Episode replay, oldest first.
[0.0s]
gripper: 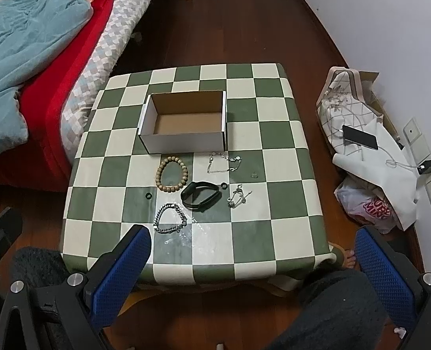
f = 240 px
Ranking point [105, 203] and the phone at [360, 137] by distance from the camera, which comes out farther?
The phone at [360, 137].
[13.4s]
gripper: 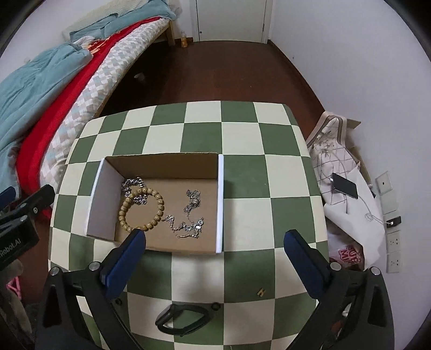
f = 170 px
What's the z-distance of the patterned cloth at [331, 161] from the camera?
0.551 m.
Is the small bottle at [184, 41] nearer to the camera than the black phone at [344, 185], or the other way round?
The black phone.
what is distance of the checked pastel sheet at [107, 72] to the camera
0.476 m.
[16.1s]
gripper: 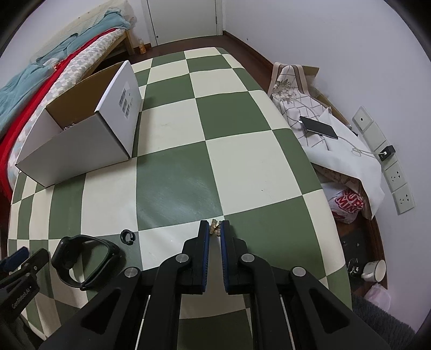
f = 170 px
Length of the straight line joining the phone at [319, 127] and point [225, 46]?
1.512 m.
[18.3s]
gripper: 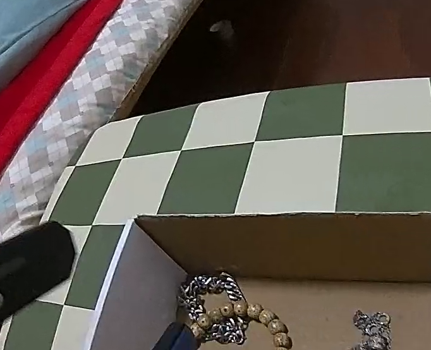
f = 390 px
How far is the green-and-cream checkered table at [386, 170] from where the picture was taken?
0.260 m.
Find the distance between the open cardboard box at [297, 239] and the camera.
0.198 m.
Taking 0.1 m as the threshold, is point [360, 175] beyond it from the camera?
Yes.
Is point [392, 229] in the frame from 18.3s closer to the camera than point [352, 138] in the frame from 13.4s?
Yes.
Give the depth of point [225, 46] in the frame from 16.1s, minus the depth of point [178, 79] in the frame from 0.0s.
0.655 m.
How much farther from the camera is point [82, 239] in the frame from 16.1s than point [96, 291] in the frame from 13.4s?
0.067 m.
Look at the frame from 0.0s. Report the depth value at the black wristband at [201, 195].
0.488 m.
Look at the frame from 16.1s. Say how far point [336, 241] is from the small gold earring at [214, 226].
0.116 m.
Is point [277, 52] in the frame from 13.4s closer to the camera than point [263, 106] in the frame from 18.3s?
No.
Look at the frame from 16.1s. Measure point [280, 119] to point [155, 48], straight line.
2.163 m.
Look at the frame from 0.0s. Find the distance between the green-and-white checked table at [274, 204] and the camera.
0.467 m.
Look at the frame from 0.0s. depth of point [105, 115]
0.613 m.
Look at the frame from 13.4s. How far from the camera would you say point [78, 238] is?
0.224 m.
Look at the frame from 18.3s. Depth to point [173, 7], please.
0.740 m.
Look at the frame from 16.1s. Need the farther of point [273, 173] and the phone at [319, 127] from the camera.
The phone at [319, 127].
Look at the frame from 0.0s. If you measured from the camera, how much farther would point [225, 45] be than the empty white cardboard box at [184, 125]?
0.854 m.
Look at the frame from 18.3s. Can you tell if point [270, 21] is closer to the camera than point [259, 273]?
No.
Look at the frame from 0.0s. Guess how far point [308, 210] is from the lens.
0.455 m.
